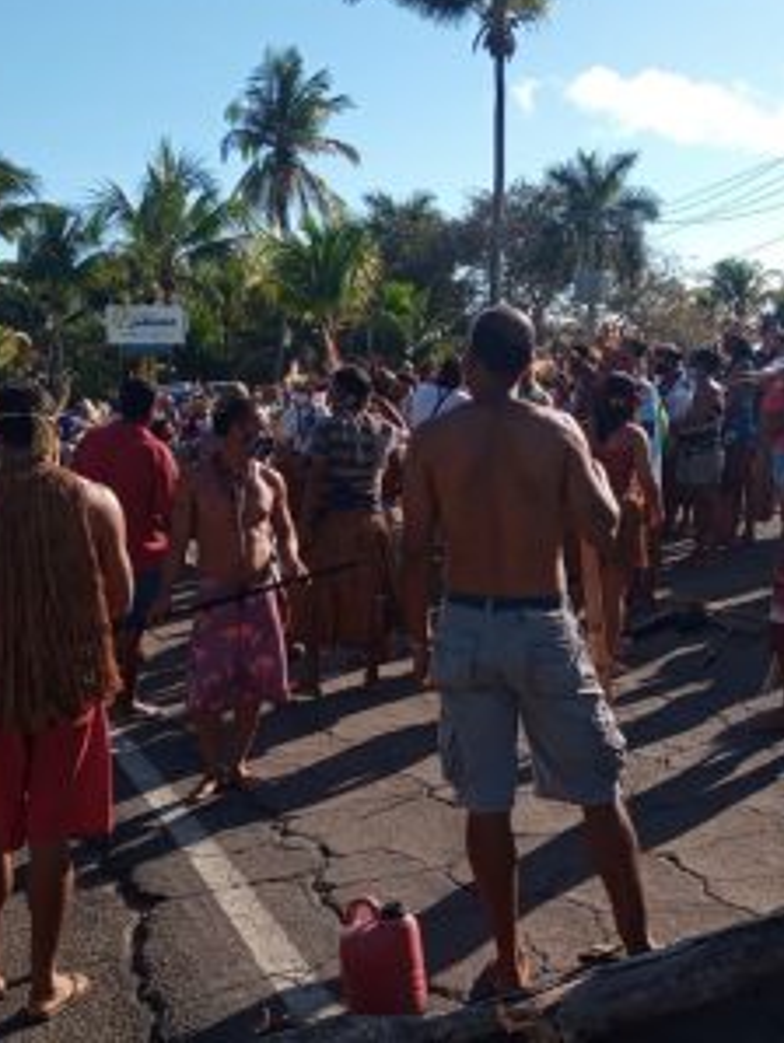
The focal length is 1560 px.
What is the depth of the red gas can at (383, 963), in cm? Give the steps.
Edge pixels: (372, 898), (372, 1015)
Physical size ≈ 30.5 cm
Size in pixels = 1015 - 898 = 117 px
Depth = focal length · physical size / size in pixels = 1560 · 30.5 / 117 = 406.7 cm
